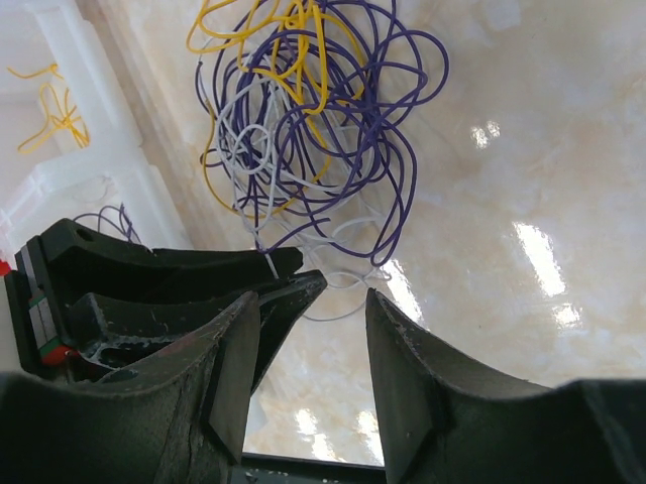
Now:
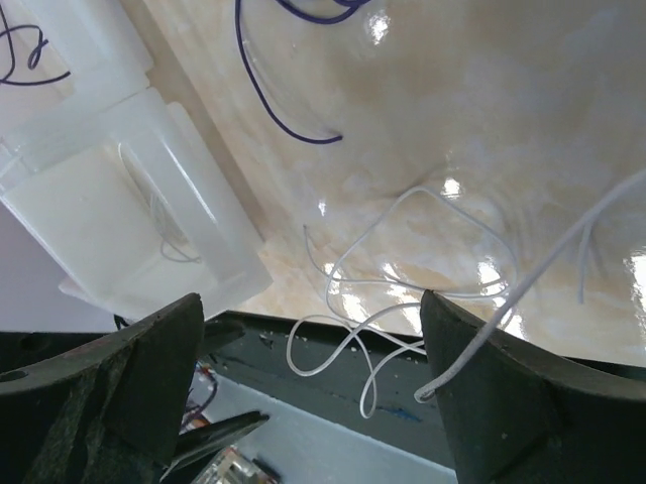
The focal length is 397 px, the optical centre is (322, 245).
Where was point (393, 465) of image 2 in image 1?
out of view
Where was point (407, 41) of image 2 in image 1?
[352, 291]
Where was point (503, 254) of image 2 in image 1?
hidden
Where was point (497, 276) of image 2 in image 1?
hidden
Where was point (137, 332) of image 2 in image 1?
on the gripper
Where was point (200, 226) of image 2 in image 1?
hidden
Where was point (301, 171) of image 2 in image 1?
[293, 346]
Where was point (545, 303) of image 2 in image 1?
hidden
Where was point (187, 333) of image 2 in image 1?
on the gripper
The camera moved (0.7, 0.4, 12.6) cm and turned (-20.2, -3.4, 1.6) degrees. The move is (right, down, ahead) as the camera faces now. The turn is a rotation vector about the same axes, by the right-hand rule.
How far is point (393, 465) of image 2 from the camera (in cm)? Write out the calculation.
Same point in image 1: out of view, so can't triangulate
Depth by eye ≈ 36.1 cm
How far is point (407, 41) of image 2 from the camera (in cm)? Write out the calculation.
Same point in image 1: (352, 291)
Lens distortion: small
With the camera's turn undone = (352, 291) rotated by (20.2, 3.4, -1.6) degrees = (376, 148)
Disparity in y = 148 − 41 = 107 px
Pixels from centre = 148 − 245 = -97 px
Depth = (focal length × move down − pixels from centre × move ahead) / disparity = (397 × 0.4 − (-97) × 12.6) / 107 = (158.8 − (-1222.2)) / 107 = 1381 / 107 = 12.9 cm
